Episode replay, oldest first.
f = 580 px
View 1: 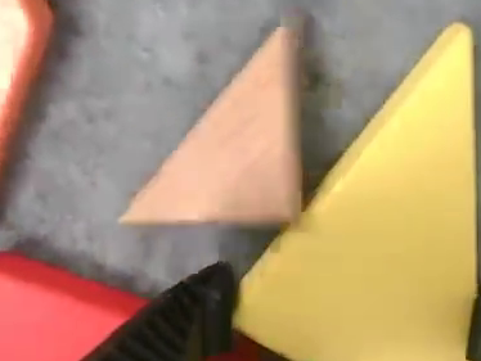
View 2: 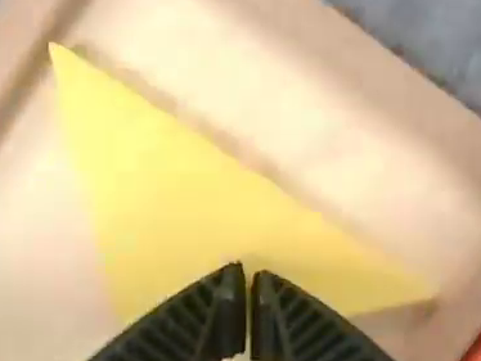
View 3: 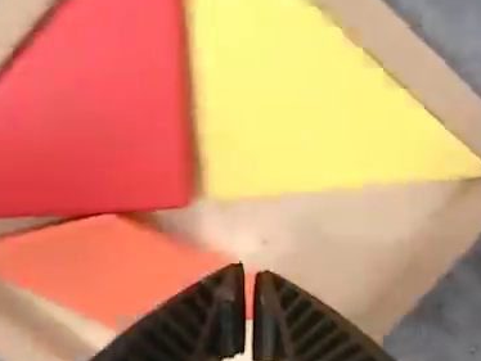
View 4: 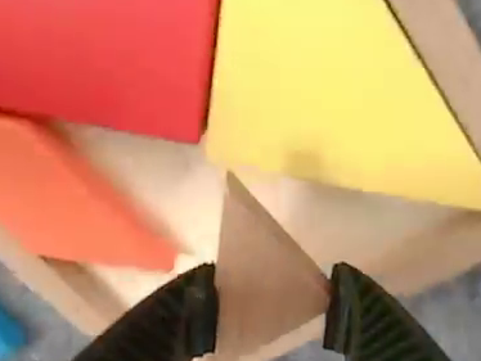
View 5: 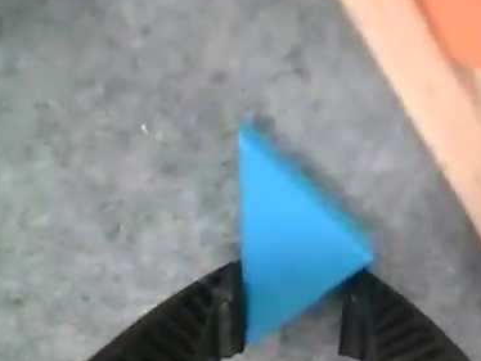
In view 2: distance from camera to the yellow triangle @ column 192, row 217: 13.3 cm
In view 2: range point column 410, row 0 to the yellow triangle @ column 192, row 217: 7.0 cm
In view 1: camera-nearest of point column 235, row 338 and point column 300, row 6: point column 300, row 6
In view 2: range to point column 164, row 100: 13.5 cm
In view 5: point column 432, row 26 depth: 8.5 cm
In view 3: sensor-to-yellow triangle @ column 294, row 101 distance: 13.9 cm
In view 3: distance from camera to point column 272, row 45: 13.6 cm
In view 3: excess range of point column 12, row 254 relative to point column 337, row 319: 3.6 cm
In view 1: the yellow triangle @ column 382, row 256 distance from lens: 10.9 cm
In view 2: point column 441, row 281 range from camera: 13.3 cm
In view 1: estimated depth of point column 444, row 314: 11.2 cm
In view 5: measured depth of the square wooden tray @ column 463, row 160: 9.5 cm
